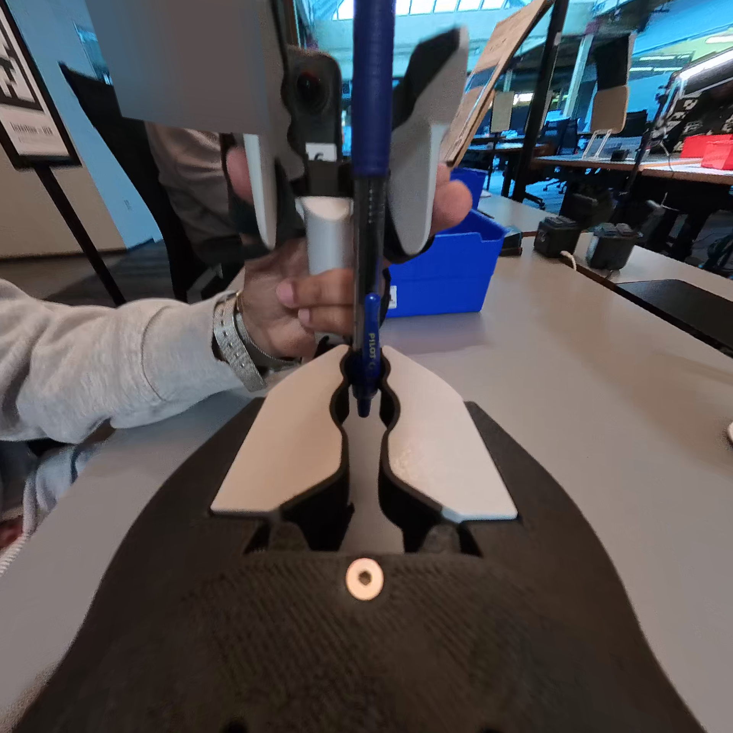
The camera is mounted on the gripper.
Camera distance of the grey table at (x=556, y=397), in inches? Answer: 10.7 inches
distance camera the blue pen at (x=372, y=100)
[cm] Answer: 7.9 centimeters
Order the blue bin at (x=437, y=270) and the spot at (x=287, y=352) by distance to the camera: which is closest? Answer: the spot at (x=287, y=352)
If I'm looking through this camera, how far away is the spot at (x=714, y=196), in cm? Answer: 142.4 centimeters
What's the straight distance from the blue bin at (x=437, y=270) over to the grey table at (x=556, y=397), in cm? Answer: 18.5 centimeters
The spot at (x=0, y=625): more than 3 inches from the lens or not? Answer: yes
